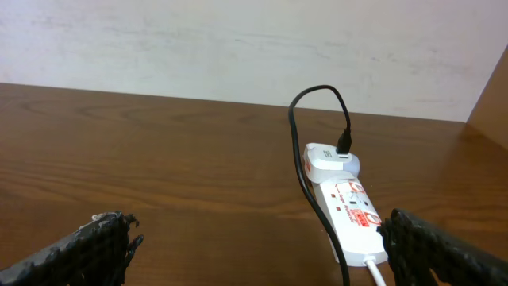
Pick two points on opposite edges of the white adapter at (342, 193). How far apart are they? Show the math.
Physical span ≈ 15.6 cm
Endpoints: (324, 145), (368, 263)
Apparent span = sqrt((368 - 324)^2 + (263 - 145)^2) = 126 px
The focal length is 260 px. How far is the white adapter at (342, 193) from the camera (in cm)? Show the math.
Distance from the camera = focal length * physical span / apparent span = 260 * 15.6 / 126 = 32.2 cm
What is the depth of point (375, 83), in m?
0.602
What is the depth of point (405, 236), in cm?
7.8
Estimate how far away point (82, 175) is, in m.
0.361
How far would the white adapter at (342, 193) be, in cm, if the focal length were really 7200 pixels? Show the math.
Distance from the camera = focal length * physical span / apparent span = 7200 * 15.6 / 126 = 891.4 cm
